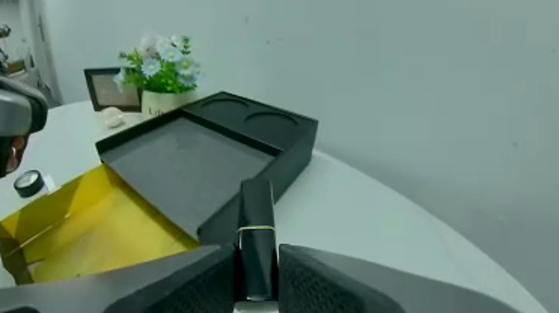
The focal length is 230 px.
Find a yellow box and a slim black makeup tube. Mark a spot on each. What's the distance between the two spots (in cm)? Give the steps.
Yellow box: at (86, 214), depth ≈ 24.6 cm
Slim black makeup tube: at (255, 235), depth ≈ 12.0 cm
Gap across the image ≈ 22.6 cm
Depth gap = 24.6 - 12.0 = 12.6 cm
Total distance = sqrt(gap across the image^2 + depth gap^2) = sqrt(22.6^2 + 12.6^2) = 25.9 cm
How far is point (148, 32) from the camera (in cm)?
63.9
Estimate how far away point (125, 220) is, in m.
0.25
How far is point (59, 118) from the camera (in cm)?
47.5
